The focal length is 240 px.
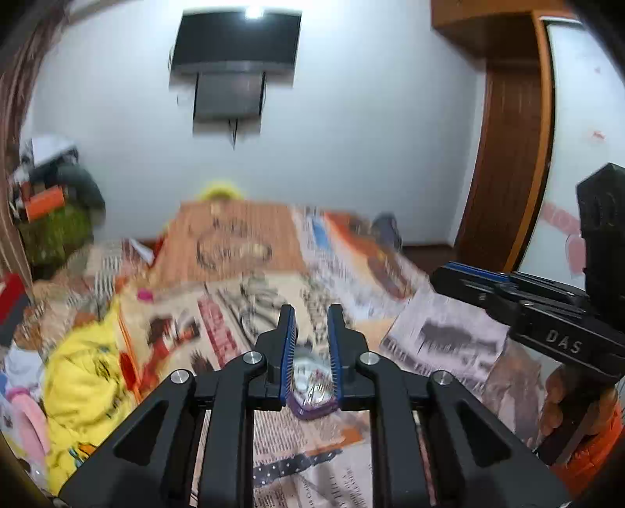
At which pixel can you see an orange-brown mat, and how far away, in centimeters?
(231, 242), 69.6 centimeters

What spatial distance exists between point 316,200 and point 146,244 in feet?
3.695

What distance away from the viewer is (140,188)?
122.0cm

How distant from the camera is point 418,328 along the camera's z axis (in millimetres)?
423

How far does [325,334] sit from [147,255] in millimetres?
813

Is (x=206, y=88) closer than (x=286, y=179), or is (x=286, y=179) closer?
(x=206, y=88)

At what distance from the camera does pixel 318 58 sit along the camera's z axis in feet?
3.790

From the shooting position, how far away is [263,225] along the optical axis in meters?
0.799

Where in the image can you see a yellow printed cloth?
(82, 375)

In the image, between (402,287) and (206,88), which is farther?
(206,88)

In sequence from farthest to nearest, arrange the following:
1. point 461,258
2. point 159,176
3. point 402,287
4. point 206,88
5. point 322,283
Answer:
point 461,258 → point 159,176 → point 206,88 → point 402,287 → point 322,283

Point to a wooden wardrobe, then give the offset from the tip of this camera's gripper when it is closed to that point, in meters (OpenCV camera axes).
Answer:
(508, 156), offset (1.622, -0.825, 1.253)

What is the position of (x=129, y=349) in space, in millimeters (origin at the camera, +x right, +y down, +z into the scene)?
(-362, 193, 339)

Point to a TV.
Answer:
(234, 43)

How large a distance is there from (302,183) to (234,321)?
131.1 cm

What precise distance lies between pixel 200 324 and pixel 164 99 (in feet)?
4.649

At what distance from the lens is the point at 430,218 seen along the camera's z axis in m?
2.003

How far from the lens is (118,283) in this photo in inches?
26.13

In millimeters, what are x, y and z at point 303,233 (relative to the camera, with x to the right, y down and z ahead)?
(-33, -62, 807)

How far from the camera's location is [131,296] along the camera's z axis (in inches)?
19.03

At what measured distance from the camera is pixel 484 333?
1.236ft
